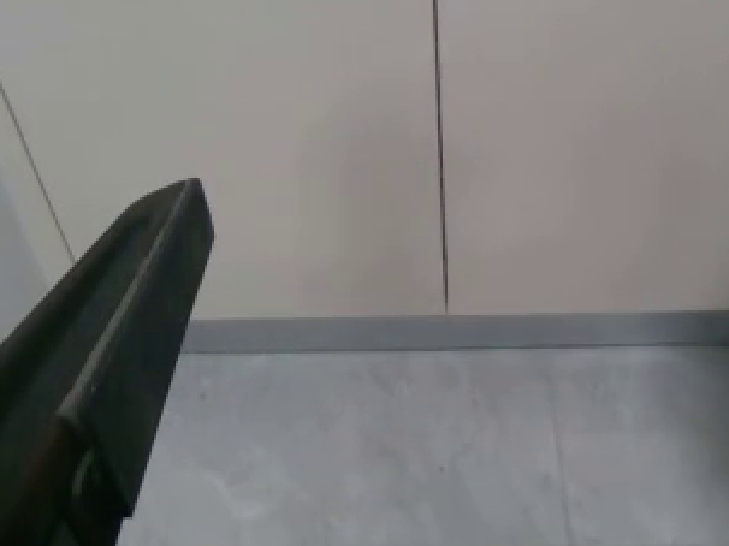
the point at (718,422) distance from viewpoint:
877 millimetres
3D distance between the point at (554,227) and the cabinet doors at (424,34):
257 millimetres
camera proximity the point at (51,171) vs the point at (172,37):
the point at (172,37)
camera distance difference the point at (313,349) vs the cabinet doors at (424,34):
355 millimetres
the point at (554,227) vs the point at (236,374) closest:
the point at (554,227)
